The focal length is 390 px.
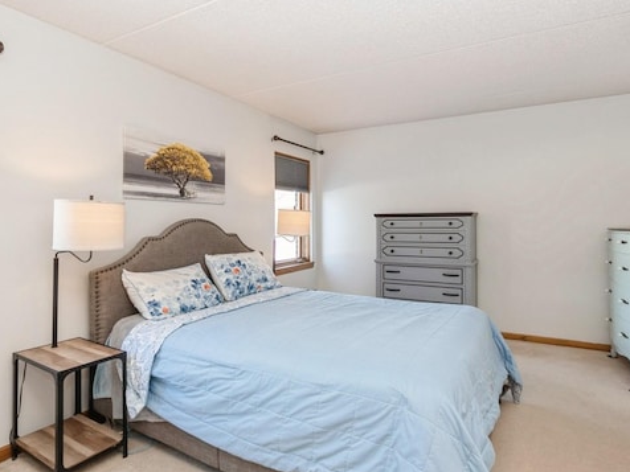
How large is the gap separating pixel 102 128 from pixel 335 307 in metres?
2.04

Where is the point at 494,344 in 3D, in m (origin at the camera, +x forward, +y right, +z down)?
(2.64, 1.19, 0.72)

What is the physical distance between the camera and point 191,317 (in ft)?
8.11

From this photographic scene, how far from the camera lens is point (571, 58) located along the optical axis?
9.56 feet

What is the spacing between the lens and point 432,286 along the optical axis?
165 inches

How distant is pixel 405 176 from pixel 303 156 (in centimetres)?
131

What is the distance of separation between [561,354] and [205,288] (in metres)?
3.37

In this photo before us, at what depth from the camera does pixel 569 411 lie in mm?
2686

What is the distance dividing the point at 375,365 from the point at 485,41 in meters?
2.25

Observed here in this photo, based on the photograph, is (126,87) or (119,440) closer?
(119,440)

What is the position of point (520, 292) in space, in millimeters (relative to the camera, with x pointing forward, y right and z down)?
(4241, 2200, 606)

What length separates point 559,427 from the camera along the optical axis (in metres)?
2.48

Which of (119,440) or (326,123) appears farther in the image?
(326,123)

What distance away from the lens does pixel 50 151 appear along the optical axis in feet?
7.82

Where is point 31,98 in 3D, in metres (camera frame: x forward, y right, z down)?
(2.29, -1.67, -0.81)

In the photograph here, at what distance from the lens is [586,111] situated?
389 cm

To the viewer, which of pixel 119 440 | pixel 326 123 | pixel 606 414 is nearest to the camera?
pixel 119 440

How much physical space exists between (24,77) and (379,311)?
8.58 ft

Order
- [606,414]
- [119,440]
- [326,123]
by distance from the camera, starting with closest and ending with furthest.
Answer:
[119,440] < [606,414] < [326,123]

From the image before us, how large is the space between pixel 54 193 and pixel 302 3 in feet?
6.08

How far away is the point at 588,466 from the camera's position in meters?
2.10

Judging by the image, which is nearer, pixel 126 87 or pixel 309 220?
pixel 126 87

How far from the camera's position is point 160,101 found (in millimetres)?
3078
